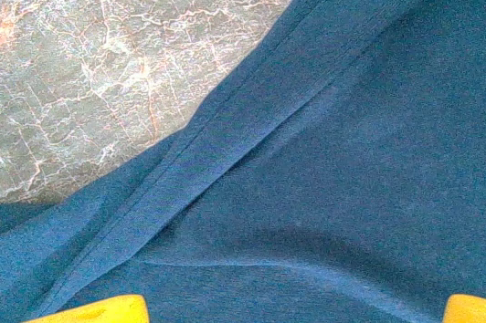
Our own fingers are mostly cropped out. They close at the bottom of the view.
(1) Determine how far the end effector tips are from the navy cloth at <383, 166>. Measure in centimeters. A rough figure will do.
Solution: Approx. 9 centimeters.
